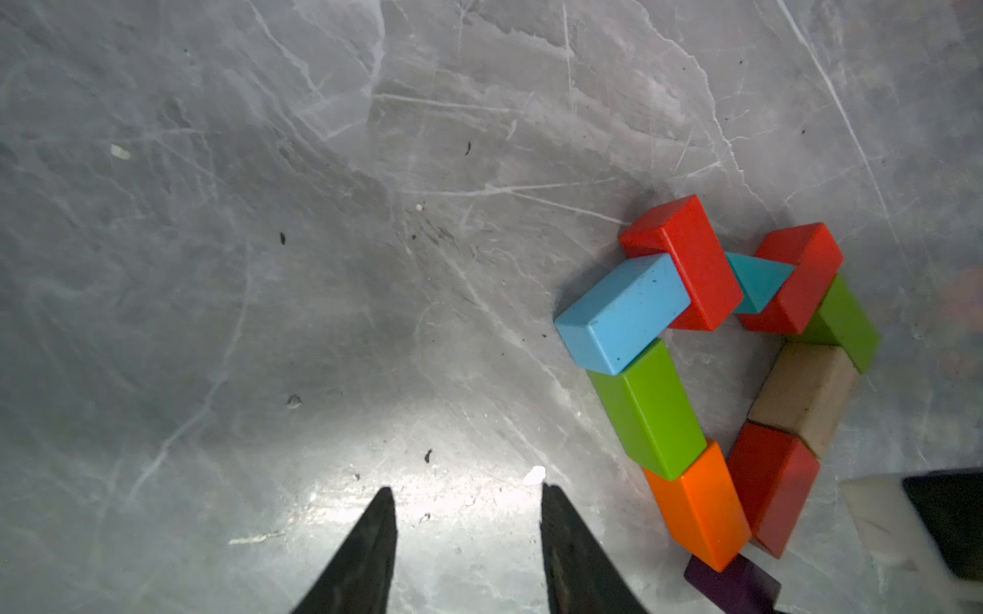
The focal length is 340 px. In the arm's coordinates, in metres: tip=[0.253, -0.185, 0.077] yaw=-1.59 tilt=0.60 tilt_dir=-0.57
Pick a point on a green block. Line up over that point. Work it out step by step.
Green block: pixel (643, 395)
Spot straight below the gripper: (431, 431)
Gap right in the image ≈ 0.096 m
Gap up in the image ≈ 0.015 m
Image right, in the arm's axes = (cos(yaw), sin(yaw)) = (cos(-1.59), sin(-1.59)) = (-0.019, -1.000)
Image up, in the arm's axes = (-sin(yaw), cos(yaw)) = (1.000, -0.019)
Move = gap right · image right + gap up · image up = 0.096 · (-0.019, -1.000) + 0.015 · (1.000, -0.019) = (0.013, -0.096) m
New position = tip + move = (0.253, -0.185) + (0.013, -0.096) = (0.266, -0.281) m
Distance to move = √(0.013² + (-0.096)²) = 0.097 m
Lined up before moving (within 0.02 m)? 0.097 ≥ 0.02, so no
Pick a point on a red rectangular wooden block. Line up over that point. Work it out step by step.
Red rectangular wooden block: pixel (773, 465)
Spot straight below the gripper: (431, 431)
Gap right in the image ≈ 0.198 m
Gap up in the image ≈ -0.032 m
Image right, in the arm's axes = (cos(yaw), sin(yaw)) = (cos(-1.59), sin(-1.59)) = (-0.019, -1.000)
Image up, in the arm's axes = (-sin(yaw), cos(yaw)) = (1.000, -0.019)
Move = gap right · image right + gap up · image up = 0.198 · (-0.019, -1.000) + (-0.032) · (1.000, -0.019) = (-0.036, -0.197) m
New position = tip + move = (0.253, -0.185) + (-0.036, -0.197) = (0.217, -0.382) m
Distance to move = √((-0.036)² + (-0.197)²) = 0.200 m
Lined up before moving (within 0.02 m)? 0.200 ≥ 0.02, so no
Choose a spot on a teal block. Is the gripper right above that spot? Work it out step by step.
Teal block: pixel (759, 273)
Spot straight below the gripper: (431, 431)
Gap right in the image ≈ 0.173 m
Gap up in the image ≈ 0.071 m
Image right, in the arm's axes = (cos(yaw), sin(yaw)) = (cos(-1.59), sin(-1.59)) = (-0.019, -1.000)
Image up, in the arm's axes = (-sin(yaw), cos(yaw)) = (1.000, -0.019)
Move = gap right · image right + gap up · image up = 0.173 · (-0.019, -1.000) + 0.071 · (1.000, -0.019) = (0.068, -0.174) m
New position = tip + move = (0.253, -0.185) + (0.068, -0.174) = (0.321, -0.359) m
Distance to move = √(0.068² + (-0.174)²) = 0.187 m
Lined up (within 0.02 m)? 0.187 ≥ 0.02, so no
